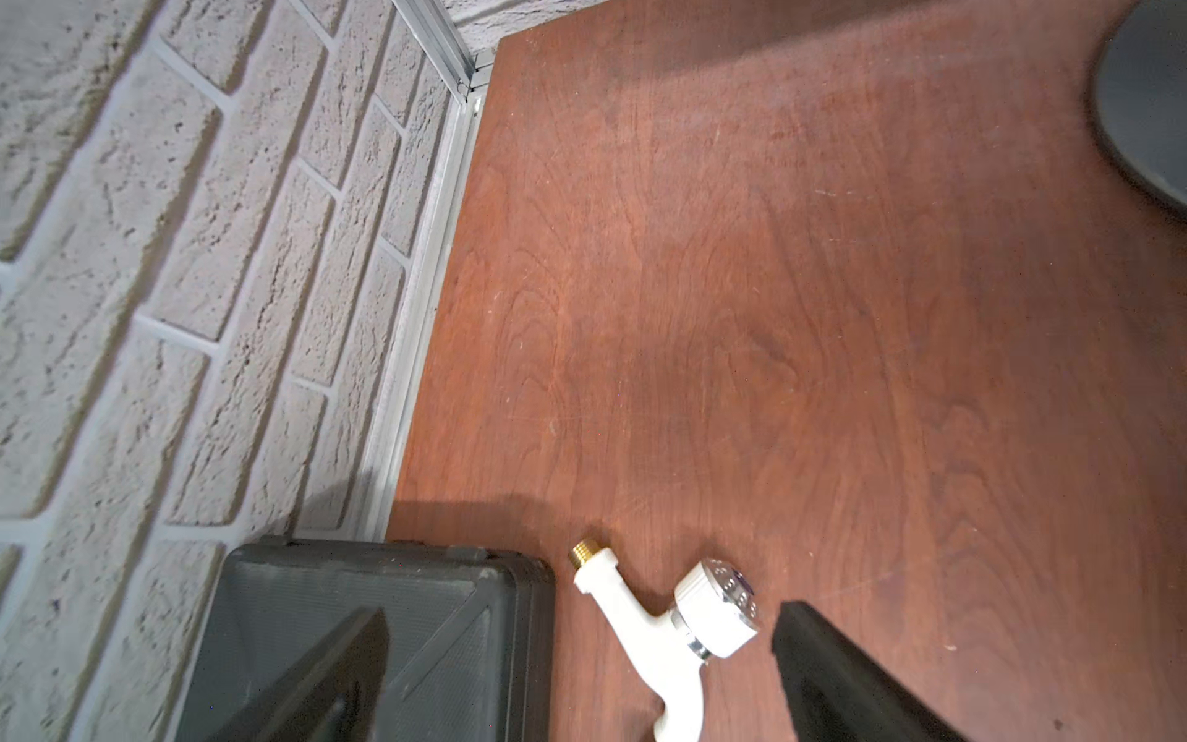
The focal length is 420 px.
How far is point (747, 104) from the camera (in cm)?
31.5
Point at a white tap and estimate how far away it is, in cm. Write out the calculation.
Pixel: (669, 642)
Edges: (624, 649), (749, 585)
Span in pixels = sqrt((749 - 624)^2 + (649 - 585)^2) = 140 px
Real span: about 6.9 cm
Distance from the camera = focal length * real span / span in pixels = 420 * 6.9 / 140 = 20.7 cm
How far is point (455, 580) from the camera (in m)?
0.222
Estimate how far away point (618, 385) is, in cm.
28.0
